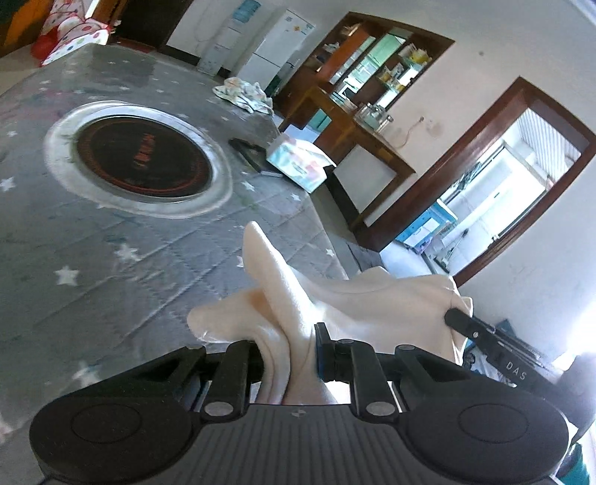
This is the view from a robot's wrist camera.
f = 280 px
From the lens, point (80, 281) is about 7.2 inches away.
Of point (261, 257) and point (380, 73), the camera is farther from point (380, 73).
The photo places point (96, 373) at a depth of 6.0 inches.
Of point (244, 356) and point (307, 77), the one farther from the camera is point (307, 77).
The camera depth at point (208, 31) is 107.8 inches.
The vector from point (80, 281) to point (307, 77) has a length of 170.1 inches.
In the real scene, point (208, 31) and point (261, 257) are separated by 171.6 inches, point to point.
